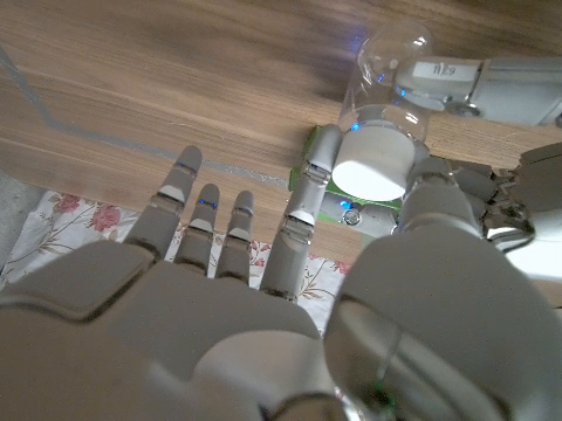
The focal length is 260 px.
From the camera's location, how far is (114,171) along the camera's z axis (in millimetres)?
431

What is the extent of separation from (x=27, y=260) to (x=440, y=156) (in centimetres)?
72.5

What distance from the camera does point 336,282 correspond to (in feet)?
2.10

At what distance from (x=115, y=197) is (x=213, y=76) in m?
0.40

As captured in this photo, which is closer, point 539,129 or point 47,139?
point 539,129

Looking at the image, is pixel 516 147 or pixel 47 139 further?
pixel 47 139

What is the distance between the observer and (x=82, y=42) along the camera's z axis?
24.1 cm

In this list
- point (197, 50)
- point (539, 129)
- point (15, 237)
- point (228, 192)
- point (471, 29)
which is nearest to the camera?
point (471, 29)

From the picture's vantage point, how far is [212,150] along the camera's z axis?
1.153 ft

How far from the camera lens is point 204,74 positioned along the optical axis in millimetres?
257

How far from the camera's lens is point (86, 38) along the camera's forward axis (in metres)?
0.24

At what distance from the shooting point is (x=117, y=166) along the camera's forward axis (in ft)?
1.37

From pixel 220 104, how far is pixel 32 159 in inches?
16.14

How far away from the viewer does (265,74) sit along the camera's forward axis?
0.25m

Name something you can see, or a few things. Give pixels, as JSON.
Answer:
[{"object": "white cap", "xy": [370, 164]}]

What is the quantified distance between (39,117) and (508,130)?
560 millimetres

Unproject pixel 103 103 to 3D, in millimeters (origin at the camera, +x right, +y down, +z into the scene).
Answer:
(-217, -120, 302)

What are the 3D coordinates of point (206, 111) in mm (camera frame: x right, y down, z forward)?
(-87, -105, 296)
